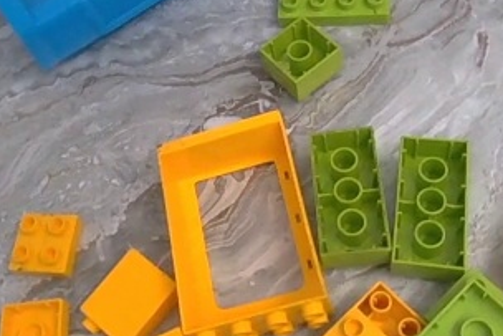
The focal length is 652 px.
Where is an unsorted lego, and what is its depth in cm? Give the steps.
Position in the image: (351, 192)
Edges: (343, 129), (356, 266)
Span in pixels = √((356 - 343)² + (266 - 129)²) = 138 px
Physical span ≈ 6.8 cm
Distance from the camera = focal length × physical span / span in pixels = 652 × 6.8 / 138 = 32.1 cm
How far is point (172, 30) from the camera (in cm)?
39.9
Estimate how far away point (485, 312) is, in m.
0.27
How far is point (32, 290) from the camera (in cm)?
33.5
